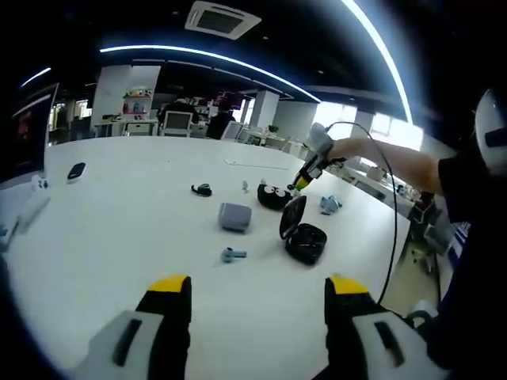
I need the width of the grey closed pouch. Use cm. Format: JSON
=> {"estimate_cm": 4.7}
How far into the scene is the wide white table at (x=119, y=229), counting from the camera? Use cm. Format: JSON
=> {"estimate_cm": 16.8}
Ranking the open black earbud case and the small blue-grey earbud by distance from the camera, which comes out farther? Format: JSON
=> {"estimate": "open black earbud case"}
